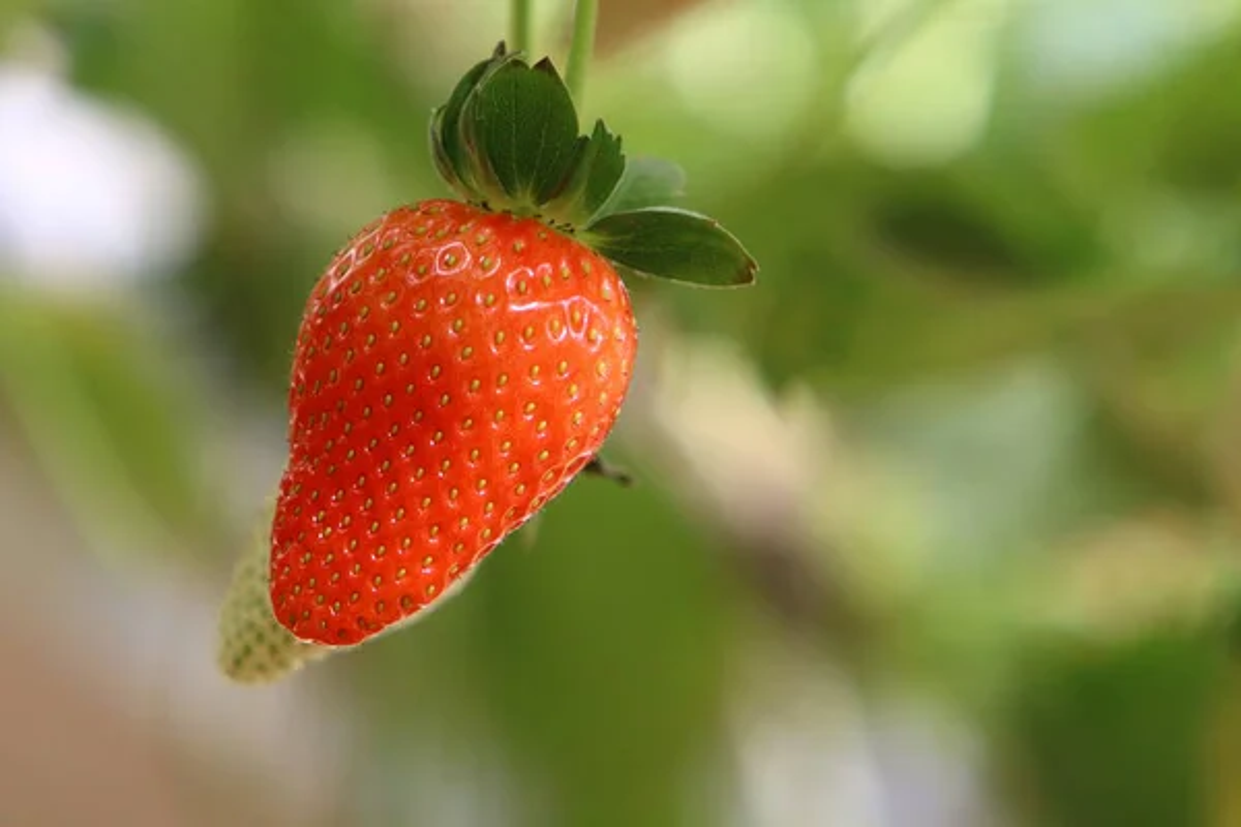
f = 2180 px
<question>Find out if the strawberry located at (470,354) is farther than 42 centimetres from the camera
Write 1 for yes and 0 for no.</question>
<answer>0</answer>
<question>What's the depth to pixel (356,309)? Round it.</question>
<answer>approximately 19 centimetres</answer>
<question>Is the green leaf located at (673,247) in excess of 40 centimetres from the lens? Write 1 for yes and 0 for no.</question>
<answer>0</answer>
